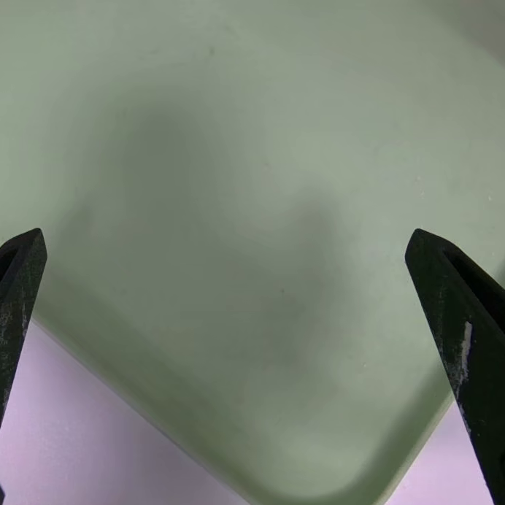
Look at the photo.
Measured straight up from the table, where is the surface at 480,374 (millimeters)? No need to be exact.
110 millimetres

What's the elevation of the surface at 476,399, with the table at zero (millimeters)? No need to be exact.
108 millimetres

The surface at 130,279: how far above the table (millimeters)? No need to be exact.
0 millimetres

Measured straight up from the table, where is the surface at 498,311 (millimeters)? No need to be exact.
111 millimetres

